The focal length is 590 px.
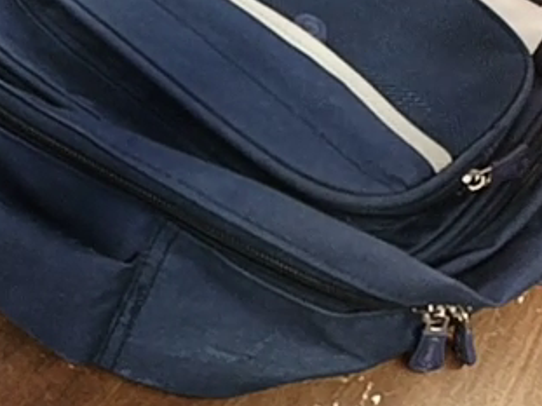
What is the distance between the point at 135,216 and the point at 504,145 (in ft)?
0.495

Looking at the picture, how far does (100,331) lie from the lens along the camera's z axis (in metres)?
0.177

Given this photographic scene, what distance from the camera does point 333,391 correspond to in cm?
21.5

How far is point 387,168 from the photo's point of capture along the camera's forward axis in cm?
19.7

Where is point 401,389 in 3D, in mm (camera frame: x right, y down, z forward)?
(51, 73, 218)

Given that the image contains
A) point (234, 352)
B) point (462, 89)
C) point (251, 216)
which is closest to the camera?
point (251, 216)

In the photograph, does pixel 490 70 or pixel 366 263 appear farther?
pixel 490 70

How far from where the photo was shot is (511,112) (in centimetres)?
22.2

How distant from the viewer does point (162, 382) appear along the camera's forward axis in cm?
19.6

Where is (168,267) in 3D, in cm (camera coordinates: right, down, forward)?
(-3.1, 1.9, 17.3)

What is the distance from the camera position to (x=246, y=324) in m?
0.181

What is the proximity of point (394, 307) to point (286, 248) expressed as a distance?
0.135 feet

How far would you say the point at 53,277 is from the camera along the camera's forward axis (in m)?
0.169

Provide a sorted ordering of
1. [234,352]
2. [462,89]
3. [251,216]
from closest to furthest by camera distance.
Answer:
1. [251,216]
2. [234,352]
3. [462,89]

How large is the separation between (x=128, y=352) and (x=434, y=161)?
0.124 meters

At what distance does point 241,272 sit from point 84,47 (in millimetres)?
105

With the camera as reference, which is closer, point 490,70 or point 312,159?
point 312,159

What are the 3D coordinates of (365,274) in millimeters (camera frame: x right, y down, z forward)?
(27, 20, 164)

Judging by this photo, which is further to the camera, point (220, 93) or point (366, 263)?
point (220, 93)

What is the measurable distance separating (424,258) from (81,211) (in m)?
0.120

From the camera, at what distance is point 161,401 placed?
20.4cm

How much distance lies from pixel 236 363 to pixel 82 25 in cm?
13.4

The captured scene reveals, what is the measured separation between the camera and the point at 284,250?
16.2 cm
